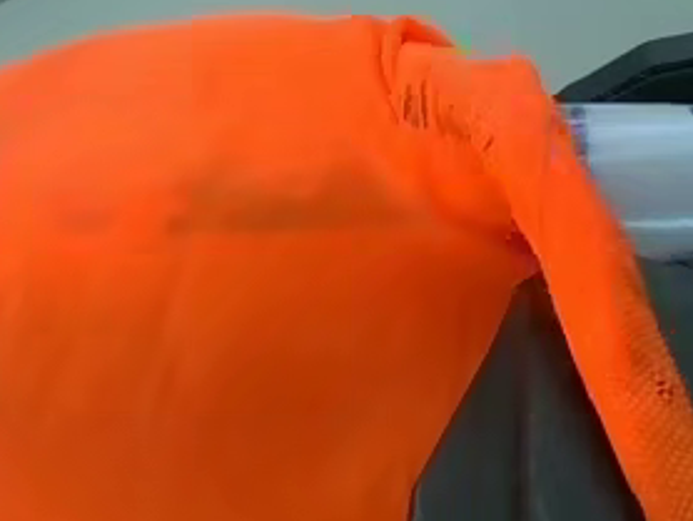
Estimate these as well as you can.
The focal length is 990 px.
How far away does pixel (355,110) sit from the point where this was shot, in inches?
~4.5 inches
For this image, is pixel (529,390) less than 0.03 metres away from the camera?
No
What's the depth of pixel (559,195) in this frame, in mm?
~86 millimetres
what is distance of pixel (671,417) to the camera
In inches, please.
~2.5 inches
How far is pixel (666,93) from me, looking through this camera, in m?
~0.119 metres
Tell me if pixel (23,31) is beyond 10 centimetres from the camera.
Yes
